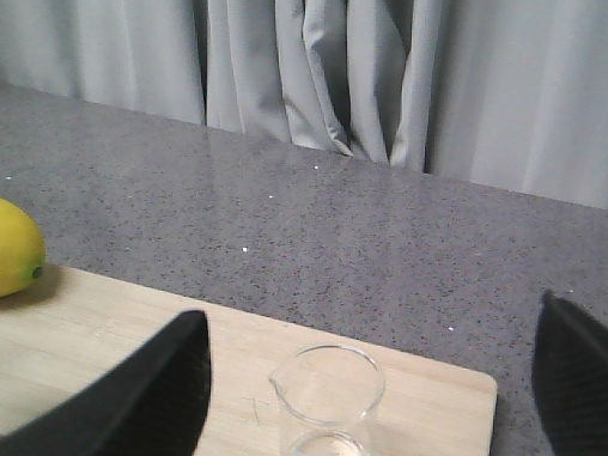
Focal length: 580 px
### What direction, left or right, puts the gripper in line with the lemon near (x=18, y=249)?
left

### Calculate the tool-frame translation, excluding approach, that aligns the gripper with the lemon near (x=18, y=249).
left: 22.0 centimeters / down: 9.5 centimeters

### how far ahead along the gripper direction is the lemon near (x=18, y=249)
23.5 centimeters

